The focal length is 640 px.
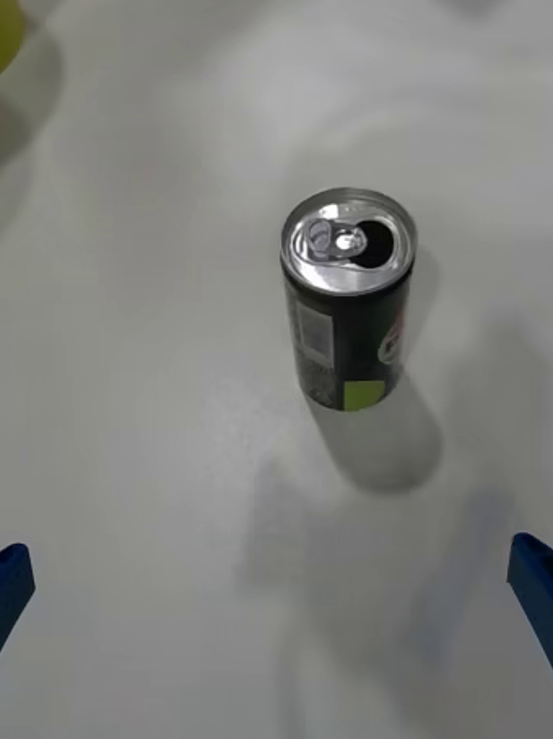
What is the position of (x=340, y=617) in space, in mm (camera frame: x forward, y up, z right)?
(277, -108, 28)

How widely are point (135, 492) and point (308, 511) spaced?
0.086 m

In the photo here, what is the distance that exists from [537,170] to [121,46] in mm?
318

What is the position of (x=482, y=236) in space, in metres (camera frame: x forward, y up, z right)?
(0.367, 0.076, 0.118)

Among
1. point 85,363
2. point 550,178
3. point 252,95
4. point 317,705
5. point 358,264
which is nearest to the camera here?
point 358,264

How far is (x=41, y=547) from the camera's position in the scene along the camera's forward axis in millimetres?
306

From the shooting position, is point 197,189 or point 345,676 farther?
point 197,189

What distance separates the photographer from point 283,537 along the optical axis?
296mm

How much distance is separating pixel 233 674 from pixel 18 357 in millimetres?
207

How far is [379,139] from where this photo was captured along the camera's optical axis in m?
0.412

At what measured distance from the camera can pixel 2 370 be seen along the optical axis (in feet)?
1.168

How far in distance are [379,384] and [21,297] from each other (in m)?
0.221

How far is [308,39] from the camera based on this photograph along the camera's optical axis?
468mm

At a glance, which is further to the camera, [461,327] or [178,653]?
[461,327]

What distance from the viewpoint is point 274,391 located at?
0.333 metres

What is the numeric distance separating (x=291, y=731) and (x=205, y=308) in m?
0.215

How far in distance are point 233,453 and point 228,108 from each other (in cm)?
25.3

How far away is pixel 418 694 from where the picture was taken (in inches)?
10.22

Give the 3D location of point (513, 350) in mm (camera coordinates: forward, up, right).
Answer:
(330, 10, 123)

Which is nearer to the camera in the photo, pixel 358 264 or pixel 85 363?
pixel 358 264

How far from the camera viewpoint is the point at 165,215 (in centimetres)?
39.8

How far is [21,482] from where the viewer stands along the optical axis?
0.323 m

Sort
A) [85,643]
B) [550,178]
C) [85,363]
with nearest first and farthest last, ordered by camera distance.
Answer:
[85,643], [85,363], [550,178]
